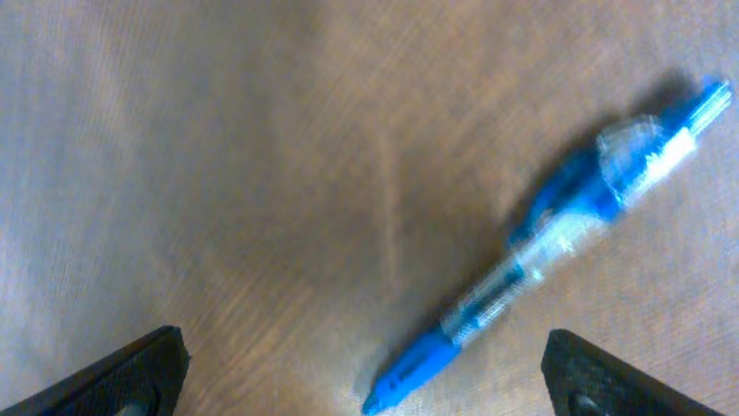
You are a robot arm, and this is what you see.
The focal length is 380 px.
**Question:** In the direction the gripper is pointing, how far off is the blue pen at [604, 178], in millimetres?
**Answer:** 9

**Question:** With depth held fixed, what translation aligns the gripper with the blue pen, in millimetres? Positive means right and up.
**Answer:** (55, 42)

